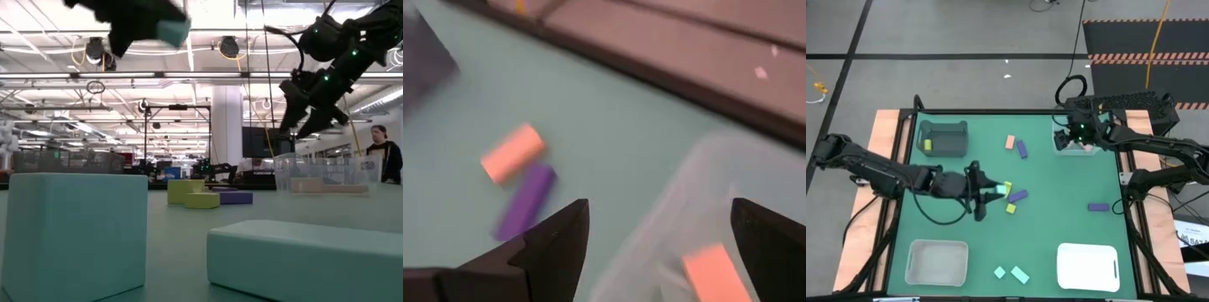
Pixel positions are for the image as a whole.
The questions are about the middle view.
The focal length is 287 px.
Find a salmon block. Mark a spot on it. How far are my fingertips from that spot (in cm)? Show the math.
Where the fingertips would meet: pixel (658, 209), depth ≈ 10.9 cm
Salmon block: pixel (719, 283), depth ≈ 17.7 cm
Forward = object depth - fingertip depth = 17.7 - 10.9 = 6.8 cm
Right of the fingertips ≈ 4.4 cm
Down from the fingertips ≈ 5.8 cm
Total distance = √(forward² + right² + down²) = √(6.8² + 4.4² + 5.8²) = 10.0 cm
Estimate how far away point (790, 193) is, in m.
0.228
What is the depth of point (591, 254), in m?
0.232
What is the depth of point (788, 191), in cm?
22.9
